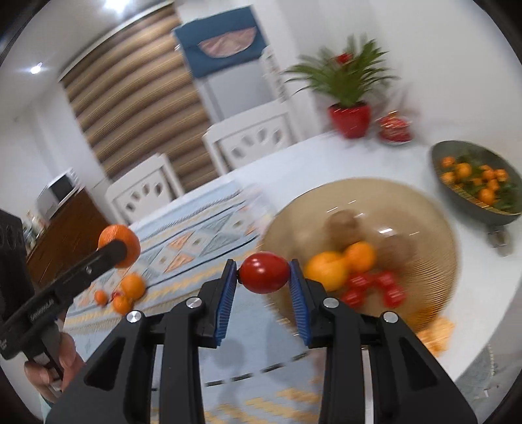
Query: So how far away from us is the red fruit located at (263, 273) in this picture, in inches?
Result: Looks like 4.3 in.
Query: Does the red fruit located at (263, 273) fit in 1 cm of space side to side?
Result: no
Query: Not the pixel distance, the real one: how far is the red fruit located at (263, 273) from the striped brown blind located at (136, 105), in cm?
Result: Best guess: 201.2 cm.
